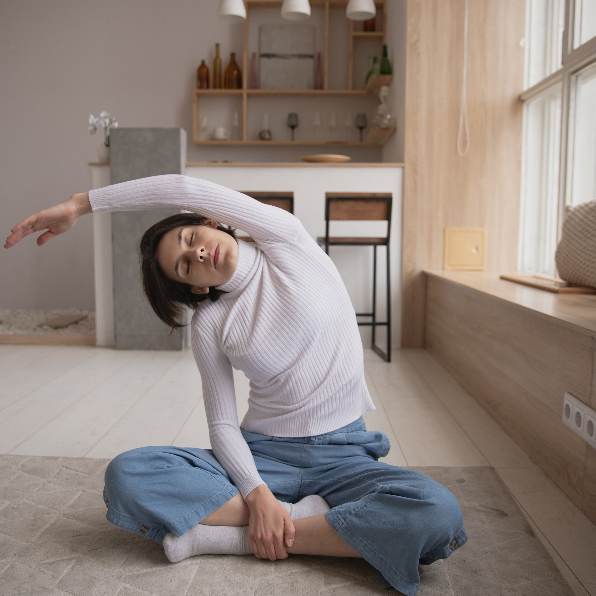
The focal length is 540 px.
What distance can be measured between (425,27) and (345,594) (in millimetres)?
3316

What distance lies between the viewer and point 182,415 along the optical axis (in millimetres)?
2201

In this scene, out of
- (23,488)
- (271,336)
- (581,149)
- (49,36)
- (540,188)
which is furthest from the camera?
(49,36)

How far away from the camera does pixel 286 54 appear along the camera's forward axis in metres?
4.87

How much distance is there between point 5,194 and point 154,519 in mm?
4906

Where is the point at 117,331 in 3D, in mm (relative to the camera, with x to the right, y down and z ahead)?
(-1141, 214, 3412)

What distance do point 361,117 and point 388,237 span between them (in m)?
2.04

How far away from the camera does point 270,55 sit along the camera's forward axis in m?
4.86

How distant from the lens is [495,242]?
3.46m

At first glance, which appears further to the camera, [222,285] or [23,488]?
[23,488]

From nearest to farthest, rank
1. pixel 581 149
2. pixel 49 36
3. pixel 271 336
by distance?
pixel 271 336 < pixel 581 149 < pixel 49 36

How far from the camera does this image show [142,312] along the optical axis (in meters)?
3.38

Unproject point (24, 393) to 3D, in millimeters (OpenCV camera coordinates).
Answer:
(-1263, 442, 2496)

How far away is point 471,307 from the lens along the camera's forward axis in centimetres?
253

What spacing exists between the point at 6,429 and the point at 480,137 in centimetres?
303

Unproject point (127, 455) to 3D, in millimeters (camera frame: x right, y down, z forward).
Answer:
(-368, 339, 1163)

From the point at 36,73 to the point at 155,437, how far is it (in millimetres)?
4400

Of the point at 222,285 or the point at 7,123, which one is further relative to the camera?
the point at 7,123

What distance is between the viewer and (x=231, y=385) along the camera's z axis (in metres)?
1.23

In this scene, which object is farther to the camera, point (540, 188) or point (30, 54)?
point (30, 54)

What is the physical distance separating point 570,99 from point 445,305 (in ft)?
3.98

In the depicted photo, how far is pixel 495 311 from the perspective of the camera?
219 cm

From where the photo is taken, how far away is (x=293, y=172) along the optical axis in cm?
341
